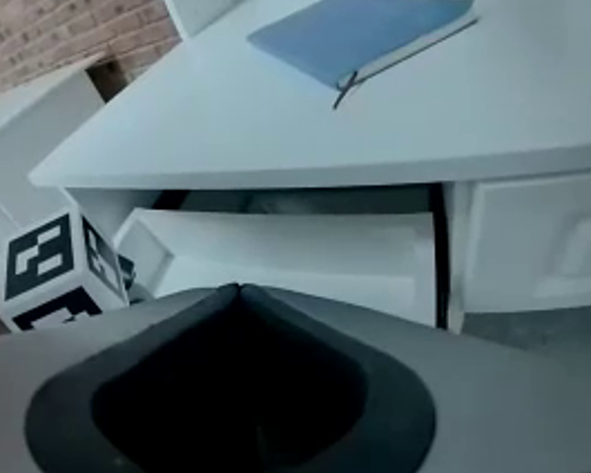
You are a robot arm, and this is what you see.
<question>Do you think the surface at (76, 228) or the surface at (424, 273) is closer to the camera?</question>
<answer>surface at (76, 228)</answer>
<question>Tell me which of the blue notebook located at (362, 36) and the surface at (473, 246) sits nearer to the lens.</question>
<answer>surface at (473, 246)</answer>
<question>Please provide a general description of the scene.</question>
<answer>The photo looks down past a dark gripper toward a piece of white furniture with an open drawer. A blue notebook lies on its top surface, and a cube with black and white markers is at the left. Part of a brick wall is visible in the upper left corner.</answer>
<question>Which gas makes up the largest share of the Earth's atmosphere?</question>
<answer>Nitrogen.</answer>
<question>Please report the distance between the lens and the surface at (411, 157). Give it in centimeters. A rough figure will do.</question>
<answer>17</answer>
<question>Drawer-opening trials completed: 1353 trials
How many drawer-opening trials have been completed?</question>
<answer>1353 trials.</answer>
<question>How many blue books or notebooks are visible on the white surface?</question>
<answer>One notebook.</answer>
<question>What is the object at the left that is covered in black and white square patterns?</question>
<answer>It is a cube bearing printed fiducial markers.</answer>
